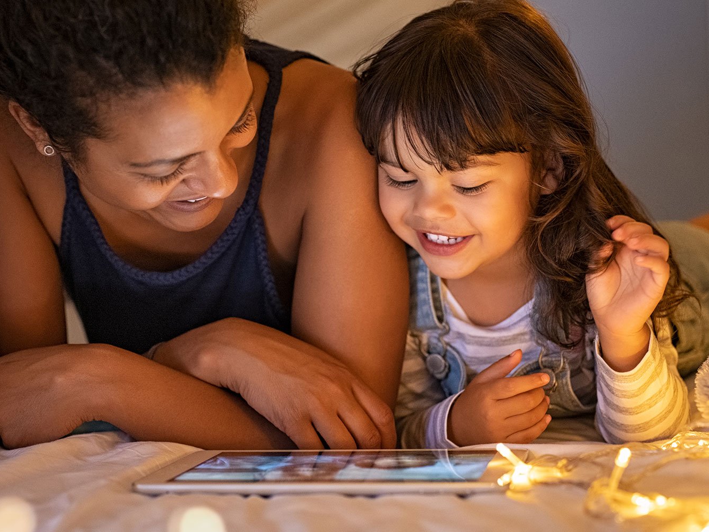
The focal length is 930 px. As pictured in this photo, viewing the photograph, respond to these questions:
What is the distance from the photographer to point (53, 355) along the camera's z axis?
3.39 ft

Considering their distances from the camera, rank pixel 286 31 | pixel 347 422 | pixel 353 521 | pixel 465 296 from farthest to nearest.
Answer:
1. pixel 286 31
2. pixel 465 296
3. pixel 347 422
4. pixel 353 521

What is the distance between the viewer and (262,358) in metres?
1.05

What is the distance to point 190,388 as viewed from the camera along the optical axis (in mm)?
1026

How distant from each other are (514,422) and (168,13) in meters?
0.58

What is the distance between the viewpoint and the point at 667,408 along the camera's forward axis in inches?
43.6

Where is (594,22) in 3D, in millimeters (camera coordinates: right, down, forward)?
(623, -633, 2443)

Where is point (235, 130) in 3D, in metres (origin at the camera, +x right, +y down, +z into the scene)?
(-0.13, -0.15, 1.00)

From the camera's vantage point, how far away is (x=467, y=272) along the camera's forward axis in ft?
3.82

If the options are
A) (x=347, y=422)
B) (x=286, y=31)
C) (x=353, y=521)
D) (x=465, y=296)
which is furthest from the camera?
(x=286, y=31)

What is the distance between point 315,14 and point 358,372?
0.82 meters

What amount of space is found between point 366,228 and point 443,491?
1.51 ft

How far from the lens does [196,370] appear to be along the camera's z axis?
1.07m

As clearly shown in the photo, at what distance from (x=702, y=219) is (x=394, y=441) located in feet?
4.04

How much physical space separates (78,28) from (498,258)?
0.65 metres

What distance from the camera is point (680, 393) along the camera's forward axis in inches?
45.3

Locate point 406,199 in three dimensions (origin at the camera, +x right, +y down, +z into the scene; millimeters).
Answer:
(62, -80, 1114)

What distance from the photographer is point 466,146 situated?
1078 millimetres

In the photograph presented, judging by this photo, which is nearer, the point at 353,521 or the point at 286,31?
the point at 353,521

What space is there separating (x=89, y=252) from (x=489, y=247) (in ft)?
1.73

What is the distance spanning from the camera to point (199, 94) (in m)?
0.90

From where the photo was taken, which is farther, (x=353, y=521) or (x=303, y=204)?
(x=303, y=204)
